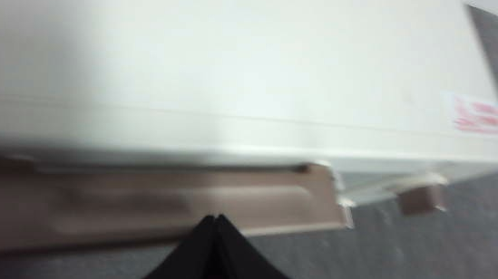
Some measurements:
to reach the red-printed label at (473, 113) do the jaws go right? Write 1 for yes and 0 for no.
1
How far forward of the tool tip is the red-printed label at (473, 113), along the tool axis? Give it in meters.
0.124 meters.
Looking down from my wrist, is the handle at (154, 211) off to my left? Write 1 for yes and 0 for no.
1
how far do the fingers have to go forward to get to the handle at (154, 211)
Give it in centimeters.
1.4 centimeters.
